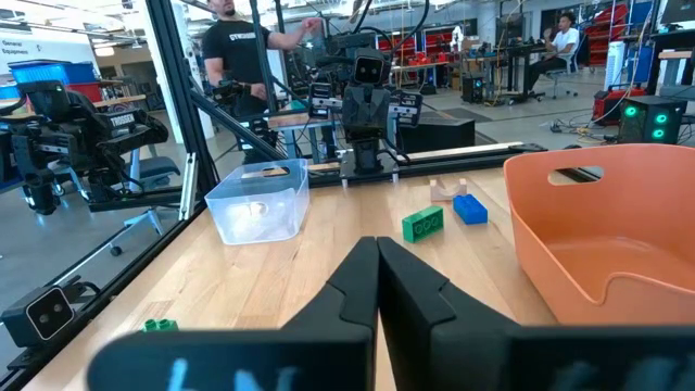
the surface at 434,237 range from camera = 48.9 cm
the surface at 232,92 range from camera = 207.8 cm
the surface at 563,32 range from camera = 467.8 cm
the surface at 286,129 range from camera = 197.0 cm
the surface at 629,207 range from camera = 38.8 cm
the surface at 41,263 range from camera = 222.1 cm
